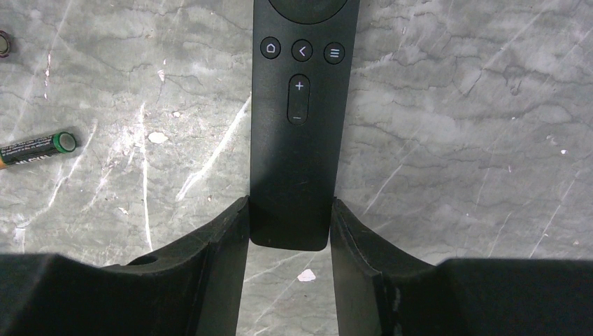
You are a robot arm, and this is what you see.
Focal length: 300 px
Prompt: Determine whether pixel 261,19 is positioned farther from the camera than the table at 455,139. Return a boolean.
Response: false

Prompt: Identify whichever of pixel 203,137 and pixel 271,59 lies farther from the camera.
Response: pixel 203,137

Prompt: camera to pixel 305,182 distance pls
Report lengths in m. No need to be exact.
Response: roughly 0.13 m

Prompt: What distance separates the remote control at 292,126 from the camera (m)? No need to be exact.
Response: roughly 0.12 m

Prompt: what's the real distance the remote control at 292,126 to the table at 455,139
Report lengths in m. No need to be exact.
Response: roughly 0.08 m

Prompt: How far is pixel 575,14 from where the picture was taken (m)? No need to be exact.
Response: roughly 0.12 m

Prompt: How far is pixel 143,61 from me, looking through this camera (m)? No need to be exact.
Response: roughly 0.13 m

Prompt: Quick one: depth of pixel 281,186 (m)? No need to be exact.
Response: roughly 0.13 m

